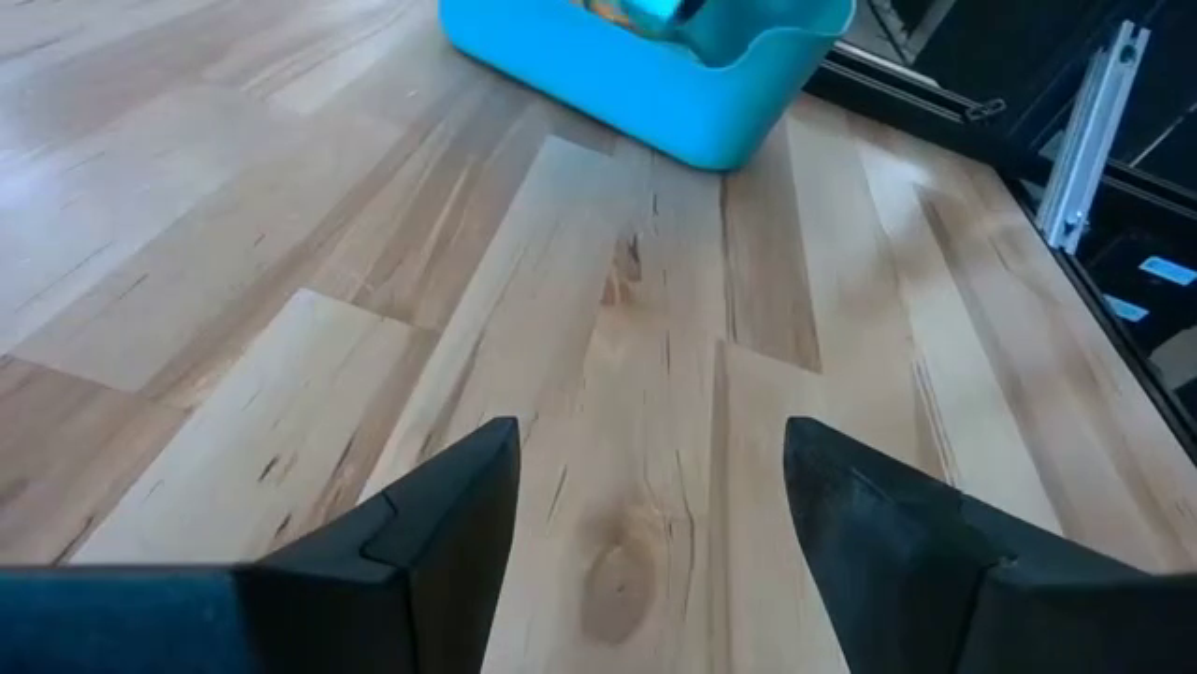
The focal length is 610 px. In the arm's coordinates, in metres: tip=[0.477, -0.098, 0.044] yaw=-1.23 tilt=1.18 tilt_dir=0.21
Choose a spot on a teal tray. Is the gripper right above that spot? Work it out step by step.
Teal tray: at (644, 85)
Spot straight below the gripper: (576, 579)
Gap right in the picture ≈ 0.013 m
Gap up in the picture ≈ 0.216 m
Picture right, in the arm's axes = (cos(yaw), sin(yaw)) = (cos(-1.23), sin(-1.23)) = (0.334, -0.942)
Picture up, in the arm's axes = (-sin(yaw), cos(yaw)) = (0.942, 0.334)
Move = gap right × picture right + gap up × picture up = 0.013 × (0.334, -0.942) + 0.216 × (0.942, 0.334) = (0.208, 0.060) m
Target = tip + move = (0.477, -0.098) + (0.208, 0.060) = (0.685, -0.038) m
Distance to move = √(0.208² + 0.060²) = 0.216 m
Lined up (within 0.02 m)? 0.216 ≥ 0.02, so no
